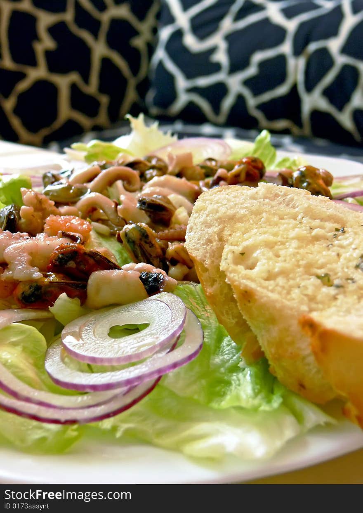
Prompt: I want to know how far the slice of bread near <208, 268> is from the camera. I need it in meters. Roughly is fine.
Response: Around 0.28 meters

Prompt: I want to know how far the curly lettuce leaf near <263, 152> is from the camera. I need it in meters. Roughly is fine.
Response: Around 0.51 meters

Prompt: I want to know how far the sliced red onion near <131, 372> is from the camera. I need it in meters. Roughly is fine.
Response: Around 0.25 meters

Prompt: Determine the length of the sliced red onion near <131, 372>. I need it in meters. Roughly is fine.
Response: Around 0.05 meters

